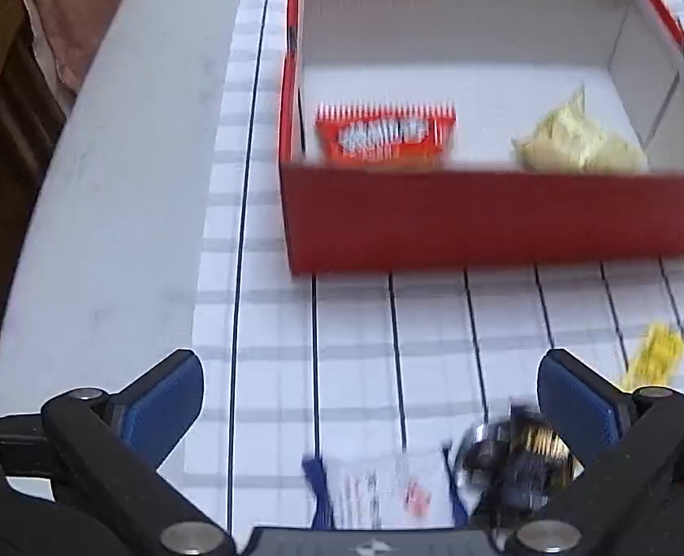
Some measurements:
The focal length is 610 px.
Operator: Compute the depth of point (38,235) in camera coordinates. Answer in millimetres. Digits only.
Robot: 403
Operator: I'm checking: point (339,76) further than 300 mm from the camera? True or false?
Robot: true
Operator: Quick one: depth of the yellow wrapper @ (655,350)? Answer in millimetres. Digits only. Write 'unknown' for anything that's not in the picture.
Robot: 336
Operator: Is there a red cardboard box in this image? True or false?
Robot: true
